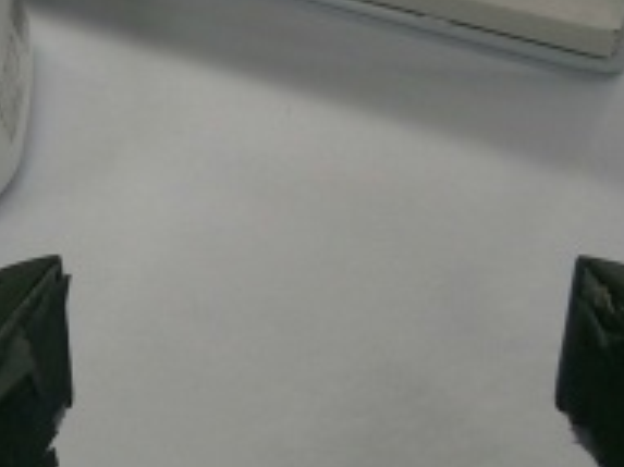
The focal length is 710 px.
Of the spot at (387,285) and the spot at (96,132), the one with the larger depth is the spot at (96,132).
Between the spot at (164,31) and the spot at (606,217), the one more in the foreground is the spot at (606,217).
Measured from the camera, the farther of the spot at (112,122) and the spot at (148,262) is the spot at (112,122).
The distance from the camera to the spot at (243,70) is 0.244 meters.
